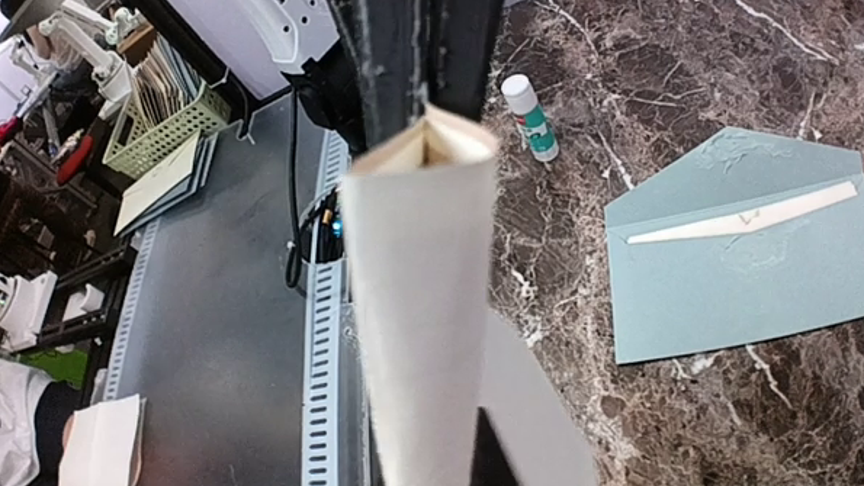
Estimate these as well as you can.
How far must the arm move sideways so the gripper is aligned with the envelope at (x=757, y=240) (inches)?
8.8 in to the right
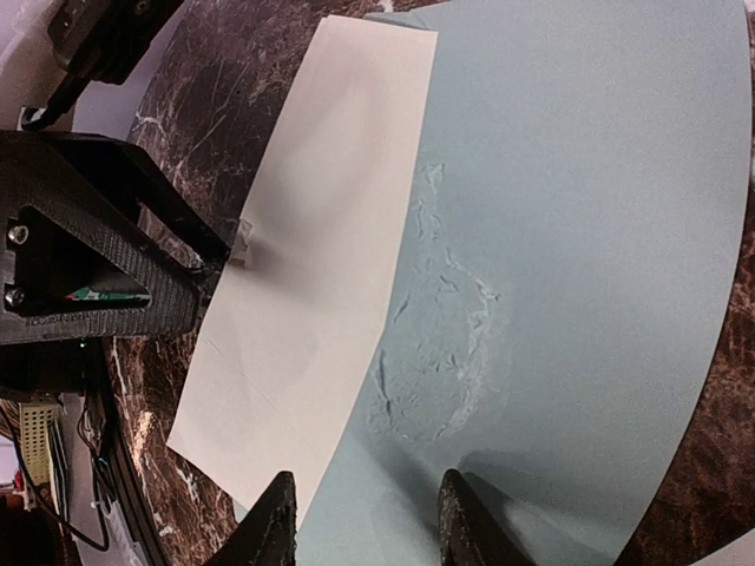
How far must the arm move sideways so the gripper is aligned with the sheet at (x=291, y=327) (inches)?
1.0 in to the left
